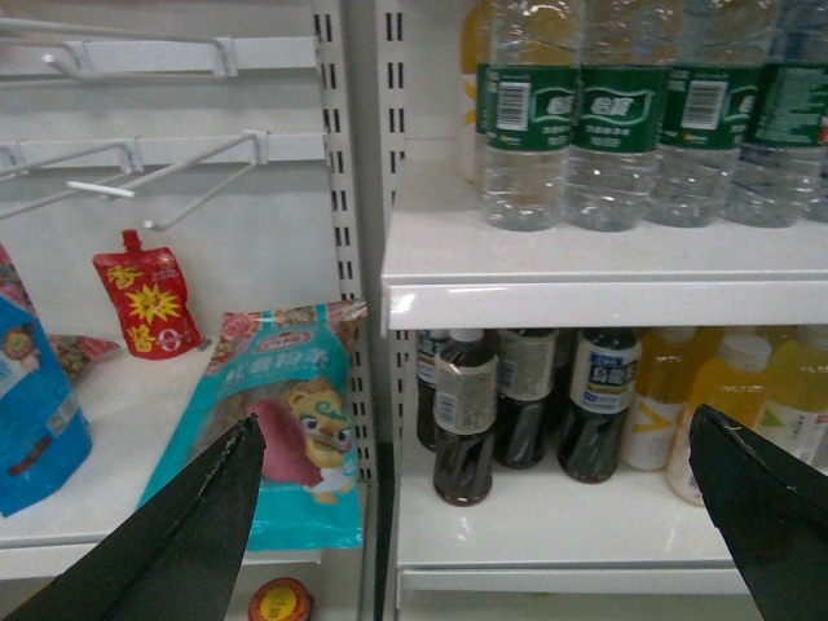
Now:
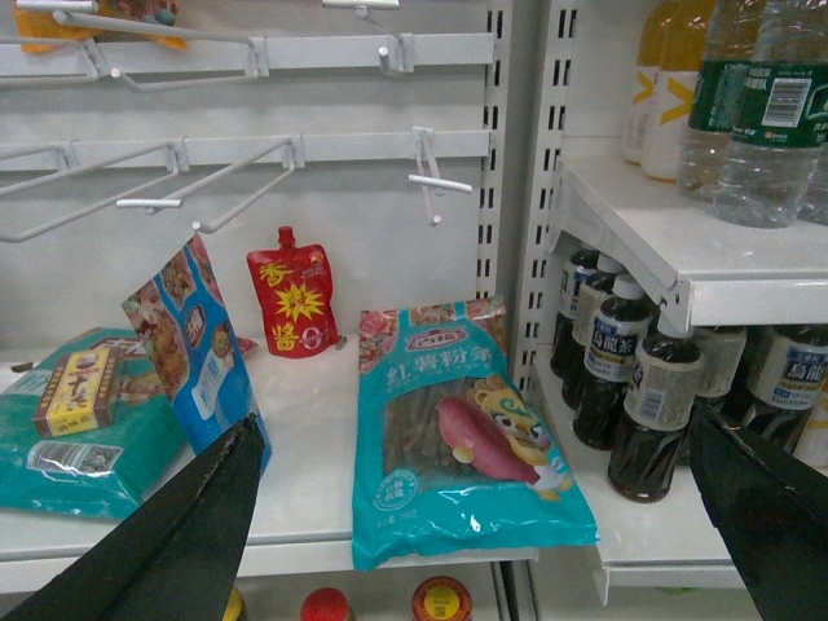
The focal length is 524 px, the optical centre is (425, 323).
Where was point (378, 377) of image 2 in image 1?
[218, 378]
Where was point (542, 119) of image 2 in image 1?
[383, 122]
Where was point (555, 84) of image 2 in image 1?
[391, 87]
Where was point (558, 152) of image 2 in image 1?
[402, 154]
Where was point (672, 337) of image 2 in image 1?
[461, 340]
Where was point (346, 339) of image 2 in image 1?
[209, 341]
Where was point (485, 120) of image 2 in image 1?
[327, 123]
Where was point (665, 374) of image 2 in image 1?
[452, 378]
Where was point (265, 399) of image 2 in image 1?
[109, 400]
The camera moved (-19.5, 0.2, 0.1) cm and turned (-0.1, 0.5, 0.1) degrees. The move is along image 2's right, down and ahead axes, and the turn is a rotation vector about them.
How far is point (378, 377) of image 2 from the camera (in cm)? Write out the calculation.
Same point in image 1: (218, 378)
Lens distortion: small
With the camera's turn undone = (218, 378) rotated by (0.1, -0.5, -0.1) degrees = (213, 378)
Disparity in x = 213 − 378 = -165 px
Pixels from centre = 213 − 425 = -212 px
Depth = (focal length × move right − pixels from centre × move ahead) / disparity = (524 × (-19.5) − (-212) × 0.1) / (-165) = (-10218 − (-21.2)) / (-165) = -10196.8 / (-165) = 61.8 cm
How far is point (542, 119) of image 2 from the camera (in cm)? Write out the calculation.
Same point in image 1: (383, 122)
Lens distortion: small
With the camera's turn undone = (383, 122) rotated by (0.1, -0.5, -0.1) degrees = (378, 121)
Disparity in x = 378 − 542 = -164 px
Pixels from centre = 378 − 425 = -47 px
Depth = (focal length × move right − pixels from centre × move ahead) / disparity = (524 × (-19.5) − (-47) × 0.1) / (-164) = (-10218 − (-4.7)) / (-164) = -10213.3 / (-164) = 62.3 cm
